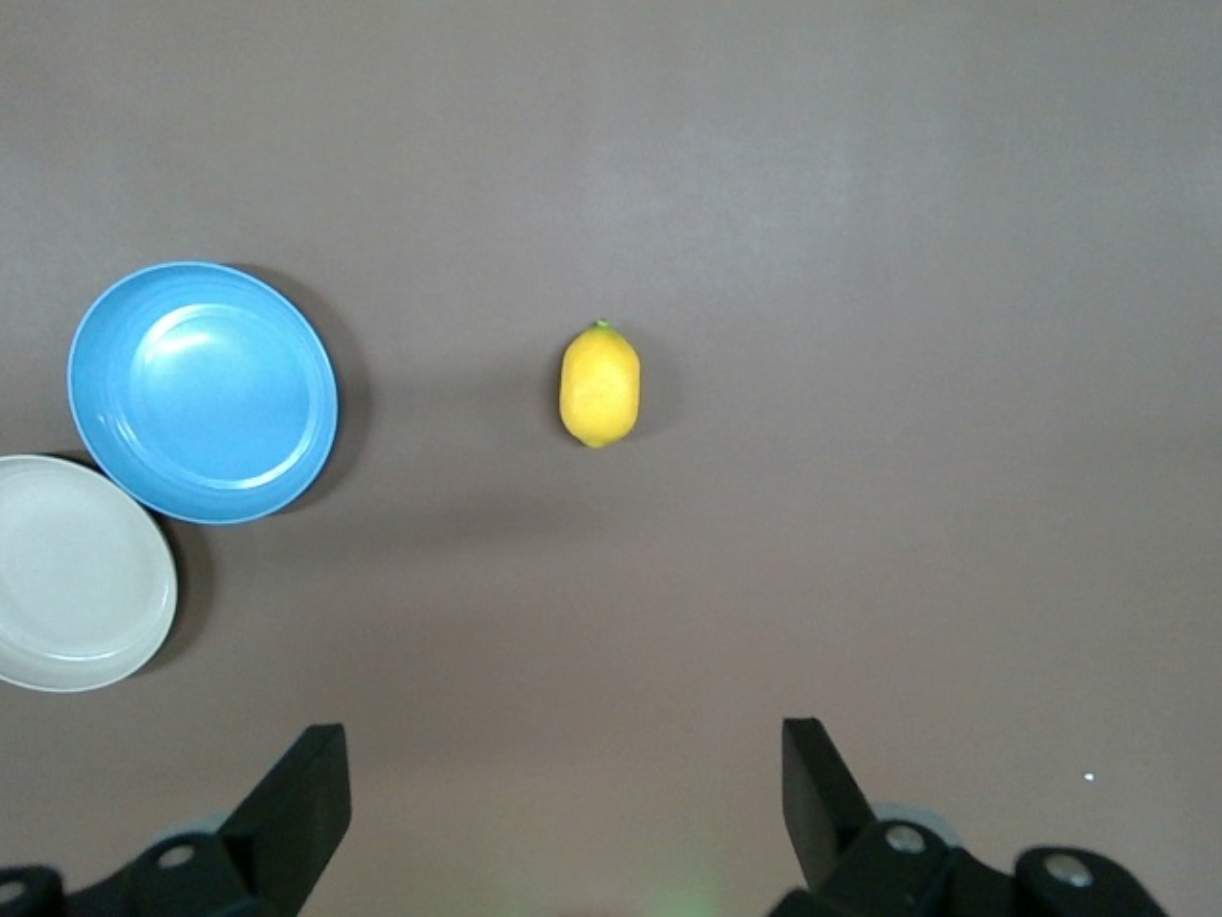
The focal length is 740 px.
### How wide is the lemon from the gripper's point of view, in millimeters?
around 55mm

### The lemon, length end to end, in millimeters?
around 93mm

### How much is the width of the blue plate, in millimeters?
around 196mm

